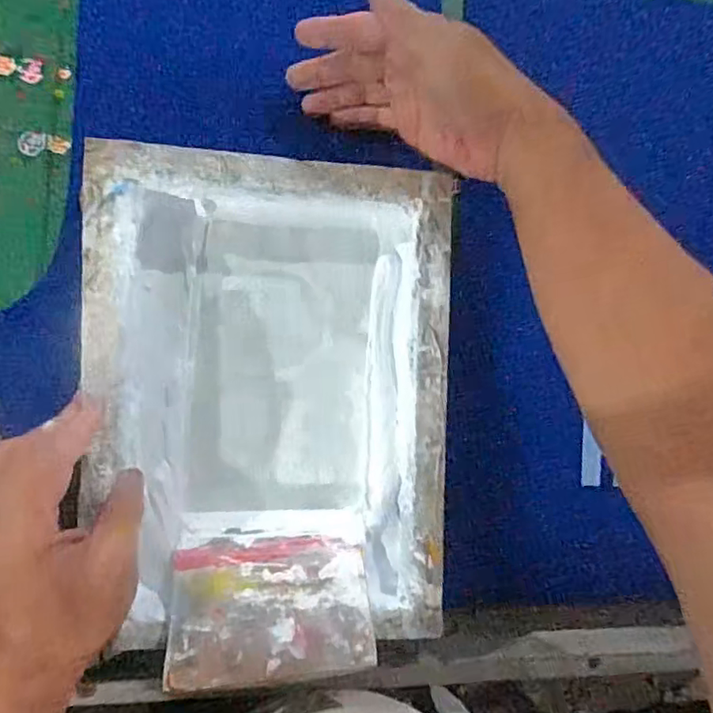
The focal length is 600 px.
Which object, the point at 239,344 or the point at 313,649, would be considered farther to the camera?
the point at 239,344

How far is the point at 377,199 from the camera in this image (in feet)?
1.37

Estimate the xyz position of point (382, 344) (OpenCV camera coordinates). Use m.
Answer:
(0.020, -0.009, 0.457)

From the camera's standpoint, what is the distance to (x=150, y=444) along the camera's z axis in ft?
1.39

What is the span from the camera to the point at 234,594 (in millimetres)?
387

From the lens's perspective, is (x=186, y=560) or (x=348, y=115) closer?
(x=186, y=560)

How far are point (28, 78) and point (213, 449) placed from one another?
0.964ft

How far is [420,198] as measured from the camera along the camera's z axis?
1.374 feet

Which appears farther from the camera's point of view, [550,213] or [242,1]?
[242,1]

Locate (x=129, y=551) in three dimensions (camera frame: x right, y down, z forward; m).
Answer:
(-0.135, 0.116, 0.355)

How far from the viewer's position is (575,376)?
375 mm

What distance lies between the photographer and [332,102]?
448mm

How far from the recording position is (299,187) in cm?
40.8

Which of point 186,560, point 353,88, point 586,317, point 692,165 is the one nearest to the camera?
point 586,317

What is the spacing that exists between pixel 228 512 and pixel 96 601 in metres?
0.11

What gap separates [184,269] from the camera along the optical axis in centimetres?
43.2

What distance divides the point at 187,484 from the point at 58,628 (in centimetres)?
12.4

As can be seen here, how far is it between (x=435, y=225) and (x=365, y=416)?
5.92 inches

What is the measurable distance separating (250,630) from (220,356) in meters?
0.19

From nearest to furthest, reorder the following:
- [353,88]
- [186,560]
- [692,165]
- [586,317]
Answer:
1. [586,317]
2. [186,560]
3. [353,88]
4. [692,165]

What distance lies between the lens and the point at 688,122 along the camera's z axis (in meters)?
0.55

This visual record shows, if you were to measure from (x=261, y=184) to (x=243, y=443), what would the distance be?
18.5 centimetres

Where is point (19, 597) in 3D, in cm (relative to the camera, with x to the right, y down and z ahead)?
(-18.2, 13.0, 32.2)
